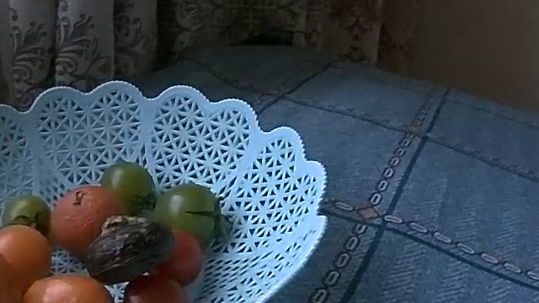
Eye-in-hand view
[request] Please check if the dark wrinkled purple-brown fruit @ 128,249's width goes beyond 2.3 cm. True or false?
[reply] True
